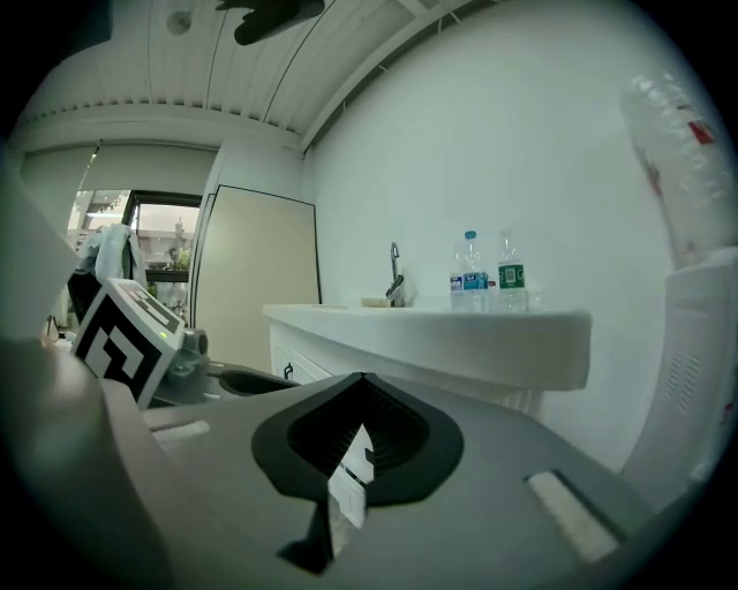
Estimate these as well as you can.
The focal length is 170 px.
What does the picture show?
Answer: A fisheye view of a white-walled room with a counter holding a faucet and plastic bottles, a window at left, and a grey device with a black spade-shaped part in front.
How far off is the counter at <461, 330> from whoever took this picture in cm?
Answer: 11.7
How much distance separates the camera from the spot at <323, 255> in cm?
Answer: 143.4
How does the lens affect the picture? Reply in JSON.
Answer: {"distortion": "fisheye", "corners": "dark"}
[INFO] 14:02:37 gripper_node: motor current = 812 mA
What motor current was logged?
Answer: The logged motor current was 812 mA.
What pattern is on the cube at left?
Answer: Black and white marker pattern
